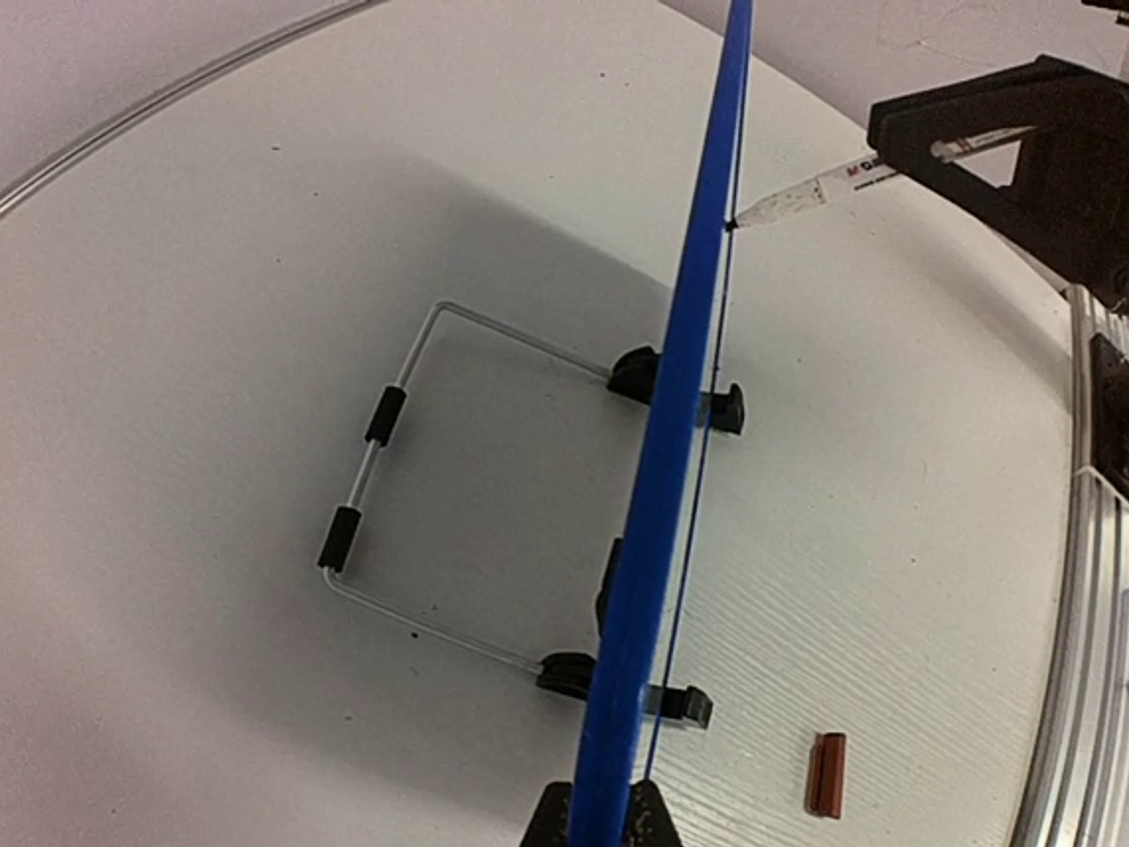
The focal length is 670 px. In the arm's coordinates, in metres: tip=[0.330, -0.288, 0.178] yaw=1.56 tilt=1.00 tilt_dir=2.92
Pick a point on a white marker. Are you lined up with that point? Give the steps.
White marker: pixel (863, 172)
Where the gripper would land if it went straight down: (473, 805)
Offset right in the picture ≈ 0.077 m
Offset up in the picture ≈ 0.167 m
Picture right, in the arm's axes = (cos(yaw), sin(yaw)) = (cos(1.56), sin(1.56)) = (0.011, 1.000)
Picture up, in the arm's axes = (-sin(yaw), cos(yaw)) = (-1.000, 0.011)
Move = offset right × picture right + offset up × picture up = 0.077 × (0.011, 1.000) + 0.167 × (-1.000, 0.011) = (-0.166, 0.079) m
Goal = tip + move = (0.330, -0.288) + (-0.166, 0.079) = (0.164, -0.209) m
Distance to move = √((-0.166)² + 0.079²) = 0.184 m
Lined up (within 0.02 m)? 0.184 ≥ 0.02, so no
